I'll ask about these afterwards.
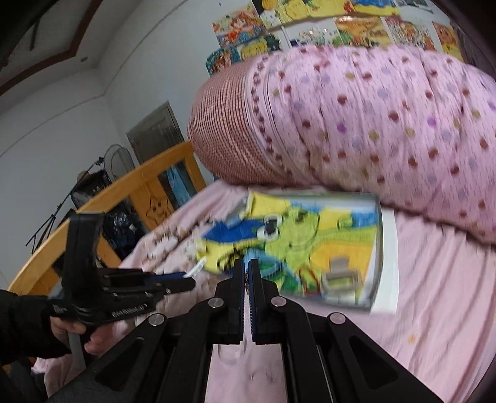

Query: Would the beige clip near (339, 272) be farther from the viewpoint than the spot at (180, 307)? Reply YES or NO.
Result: NO
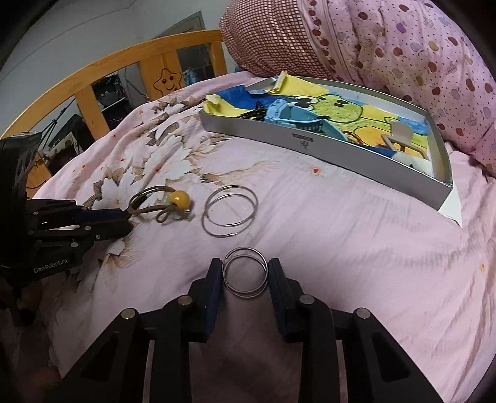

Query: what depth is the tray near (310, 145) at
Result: 18.0 cm
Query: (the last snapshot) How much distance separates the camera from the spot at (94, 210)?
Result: 15.1 cm
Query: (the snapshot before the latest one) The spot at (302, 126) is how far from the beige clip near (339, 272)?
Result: 28.2 cm
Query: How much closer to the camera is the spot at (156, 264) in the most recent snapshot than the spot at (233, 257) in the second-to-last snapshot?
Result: 26.9 cm
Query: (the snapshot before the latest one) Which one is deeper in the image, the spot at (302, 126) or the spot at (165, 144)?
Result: the spot at (165, 144)
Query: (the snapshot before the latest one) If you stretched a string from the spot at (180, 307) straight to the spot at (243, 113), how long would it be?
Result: 44.6 cm
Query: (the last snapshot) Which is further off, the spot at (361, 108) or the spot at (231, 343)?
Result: the spot at (361, 108)
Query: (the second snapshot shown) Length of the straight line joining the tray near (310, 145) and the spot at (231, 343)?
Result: 18.6 cm
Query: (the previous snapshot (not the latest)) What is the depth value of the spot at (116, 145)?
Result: 173.7 cm
